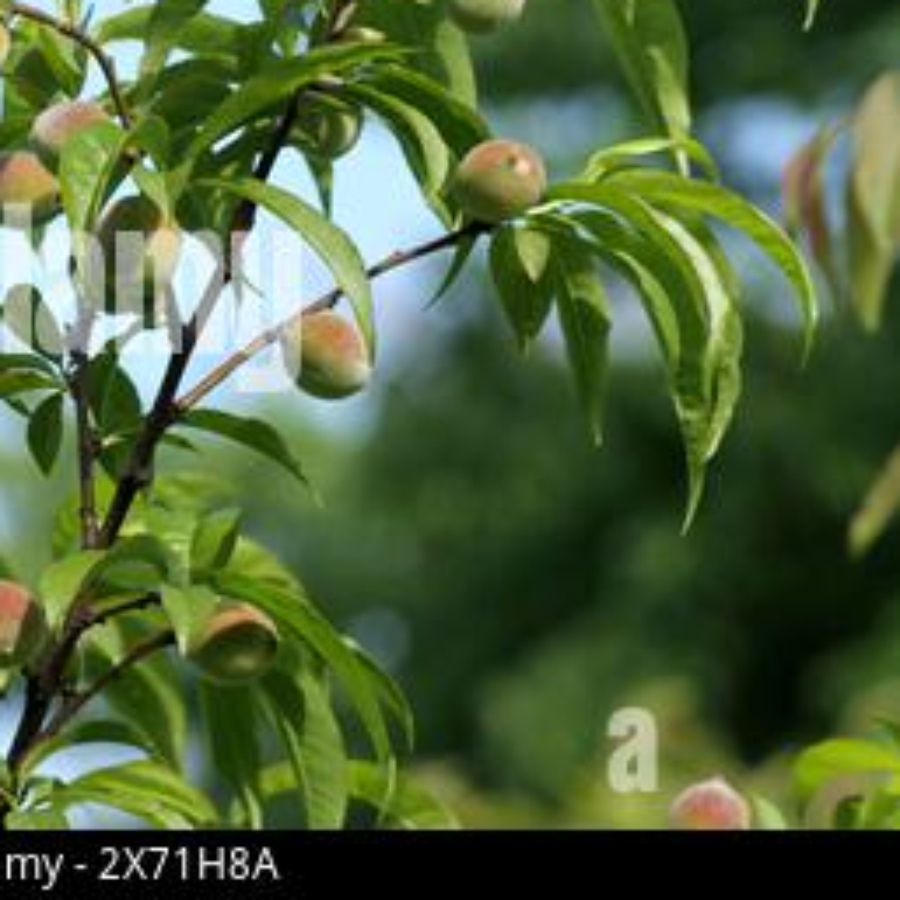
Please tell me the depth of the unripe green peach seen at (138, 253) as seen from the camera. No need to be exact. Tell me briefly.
Around 1.6 m.
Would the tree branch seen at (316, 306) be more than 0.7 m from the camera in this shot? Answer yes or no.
Yes
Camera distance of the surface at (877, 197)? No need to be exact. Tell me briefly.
Roughly 1.2 m.
